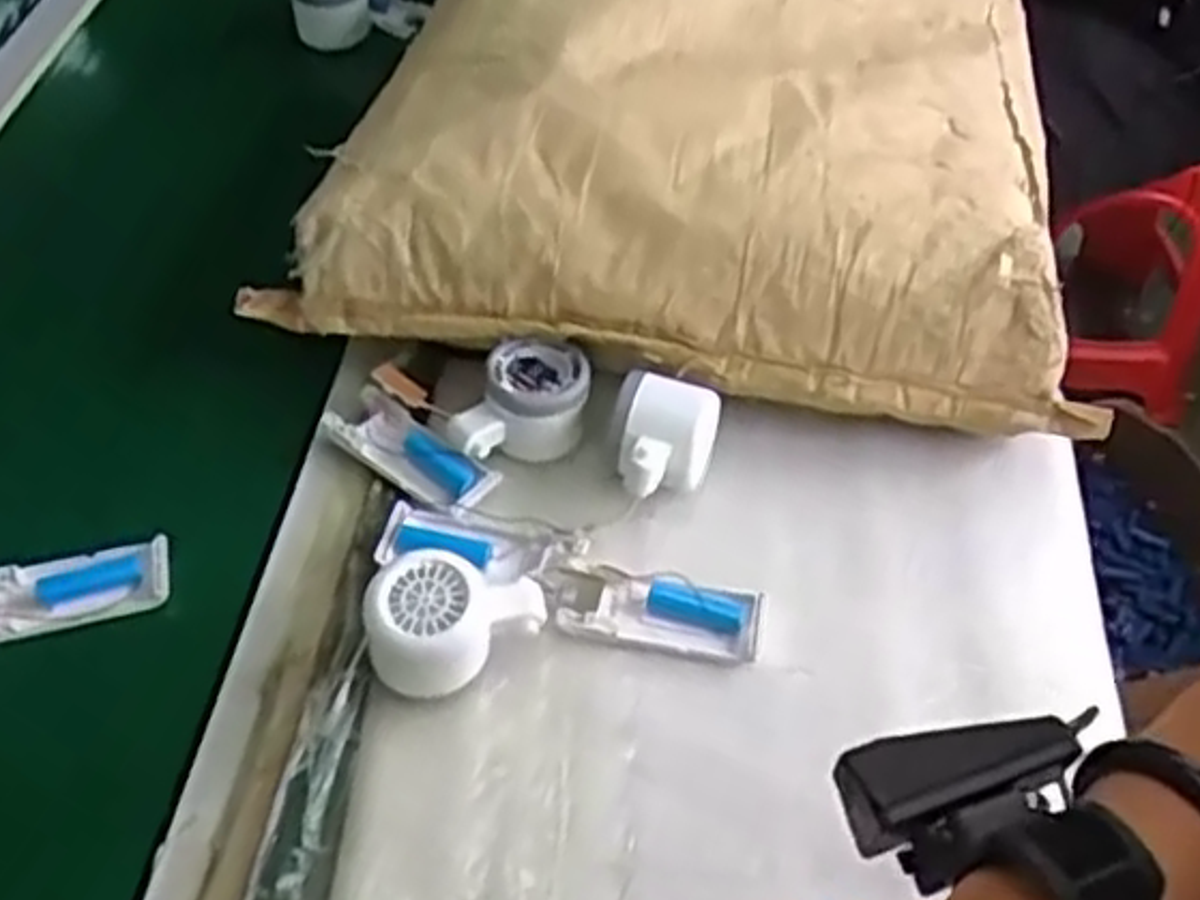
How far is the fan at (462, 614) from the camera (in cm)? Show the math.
Opposite edges: (362, 624), (756, 624)
Actual span ≈ 19.8 cm
Apparent span = 756 - 362 = 394 px
Focal length ≈ 1250 px
Distance = focal length · actual span / apparent span = 1250 · 19.8 / 394 = 62.8 cm
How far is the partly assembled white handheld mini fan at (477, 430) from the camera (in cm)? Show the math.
Opposite edges: (322, 432), (591, 374)
Actual span ≈ 15.7 cm
Apparent span = √((591 - 322)² + (432 - 374)²) = 275 px
Distance = focal length · actual span / apparent span = 1250 · 15.7 / 275 = 71.4 cm
